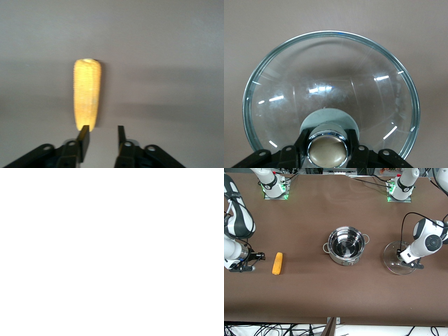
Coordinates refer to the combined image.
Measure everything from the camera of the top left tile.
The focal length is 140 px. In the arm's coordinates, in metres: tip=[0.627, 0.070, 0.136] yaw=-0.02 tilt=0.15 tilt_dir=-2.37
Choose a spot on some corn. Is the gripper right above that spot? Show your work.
Corn: pixel (87, 94)
Spot straight below the gripper: (114, 97)
Error right in the picture ~ -0.046 m
Error up in the picture ~ 0.018 m
Picture right, in the arm's axes = (cos(yaw), sin(yaw)) = (cos(-0.02), sin(-0.02)) = (1.000, -0.020)
Picture up, in the arm's axes = (-sin(yaw), cos(yaw)) = (0.020, 1.000)
Move = error right * picture right + error up * picture up = -0.046 * (1.000, -0.020) + 0.018 * (0.020, 1.000) = (-0.046, 0.019) m
Goal = tip + move = (0.627, 0.070) + (-0.046, 0.019) = (0.581, 0.089) m
Length of the move = sqrt((-0.046)**2 + 0.019**2) = 0.050 m
Lined up (within 0.02 m)? 0.050 >= 0.02, so no
